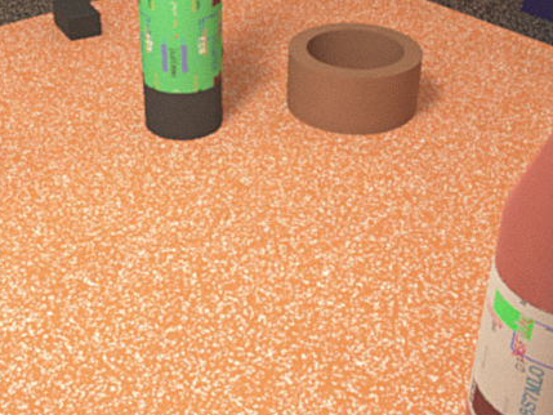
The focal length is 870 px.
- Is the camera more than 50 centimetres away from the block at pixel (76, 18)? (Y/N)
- Y
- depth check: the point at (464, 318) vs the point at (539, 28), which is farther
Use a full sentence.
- Of the point at (464, 318) and the point at (539, 28), the camera is farther from the point at (539, 28).
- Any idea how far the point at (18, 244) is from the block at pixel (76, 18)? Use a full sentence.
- Measured in 3D, the distance from the point at (18, 244) to the block at pixel (76, 18) is 31 centimetres.
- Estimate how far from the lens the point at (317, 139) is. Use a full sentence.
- Looking through the camera, the point at (317, 139) is about 65 centimetres away.
